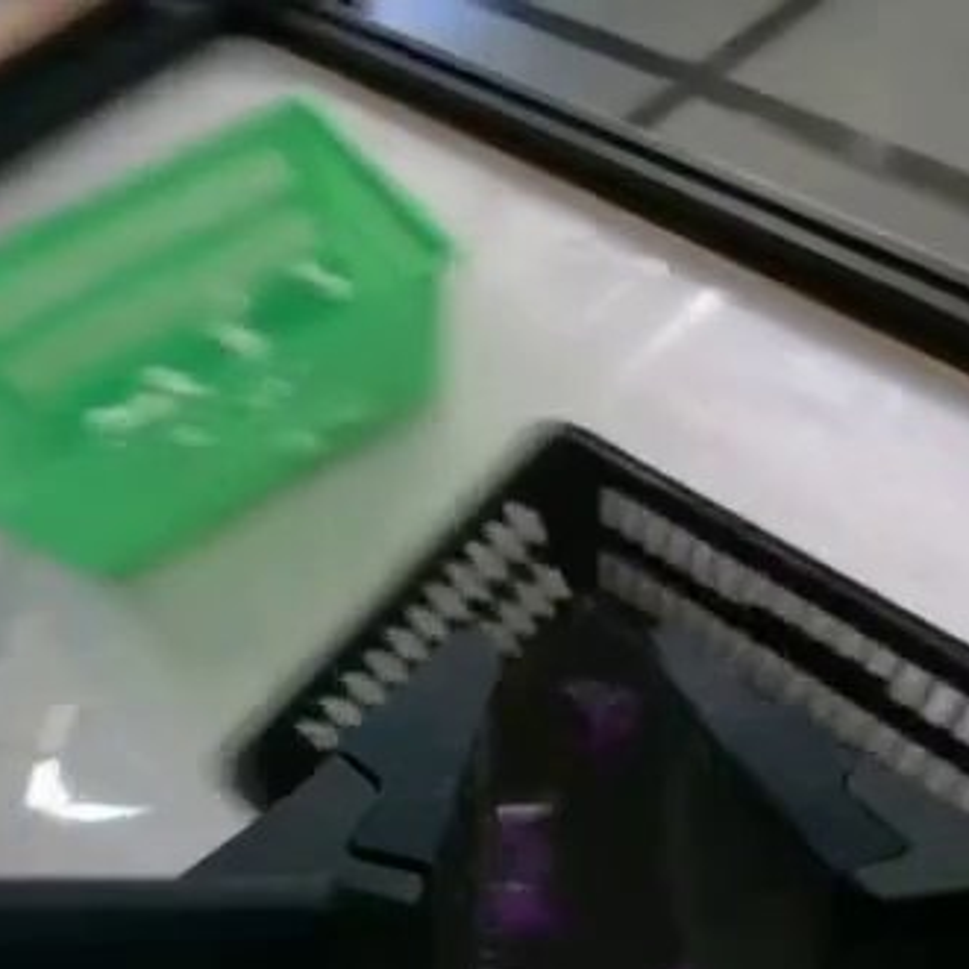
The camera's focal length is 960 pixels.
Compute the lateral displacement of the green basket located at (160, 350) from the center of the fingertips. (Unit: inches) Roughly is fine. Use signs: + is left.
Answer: +5
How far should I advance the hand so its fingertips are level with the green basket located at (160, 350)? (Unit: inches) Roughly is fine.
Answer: 10
